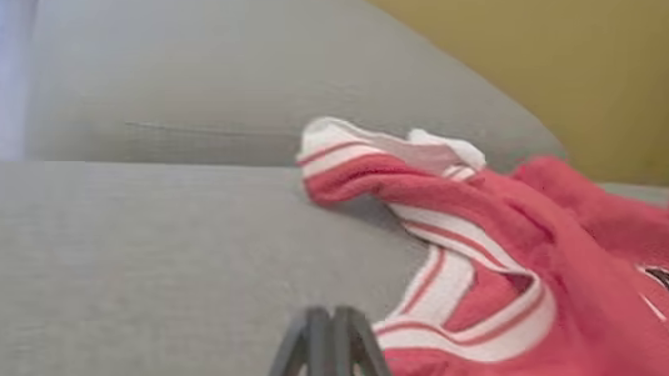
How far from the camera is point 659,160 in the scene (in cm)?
69.7

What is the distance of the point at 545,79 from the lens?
82.1cm

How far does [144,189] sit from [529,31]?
68.4cm

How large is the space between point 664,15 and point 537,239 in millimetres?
519

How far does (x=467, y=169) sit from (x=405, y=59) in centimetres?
46.5

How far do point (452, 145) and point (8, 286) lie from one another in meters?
0.231

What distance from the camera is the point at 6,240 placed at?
24.3 cm

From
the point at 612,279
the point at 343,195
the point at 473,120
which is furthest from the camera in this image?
the point at 473,120

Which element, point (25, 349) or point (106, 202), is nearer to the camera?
point (25, 349)

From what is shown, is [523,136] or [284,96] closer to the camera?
[284,96]

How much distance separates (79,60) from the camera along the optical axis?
58.7cm

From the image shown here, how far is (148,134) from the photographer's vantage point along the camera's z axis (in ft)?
1.707

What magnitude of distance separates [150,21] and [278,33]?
13.9cm

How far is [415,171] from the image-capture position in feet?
1.076

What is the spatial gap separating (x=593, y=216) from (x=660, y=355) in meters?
0.144

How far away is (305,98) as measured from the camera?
0.593 meters

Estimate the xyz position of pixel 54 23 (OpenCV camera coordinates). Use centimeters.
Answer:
(-31.4, -18.4, 71.2)

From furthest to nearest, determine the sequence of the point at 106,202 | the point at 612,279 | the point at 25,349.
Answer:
the point at 106,202
the point at 612,279
the point at 25,349

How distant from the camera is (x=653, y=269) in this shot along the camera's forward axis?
0.322 meters

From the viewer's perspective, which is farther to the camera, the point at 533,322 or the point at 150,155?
the point at 150,155

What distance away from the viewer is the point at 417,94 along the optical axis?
0.658 meters

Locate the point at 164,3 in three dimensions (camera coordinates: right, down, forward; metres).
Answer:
(-0.197, -0.213, 0.743)

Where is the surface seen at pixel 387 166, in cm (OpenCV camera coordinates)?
(2.8, -1.0, 32.8)
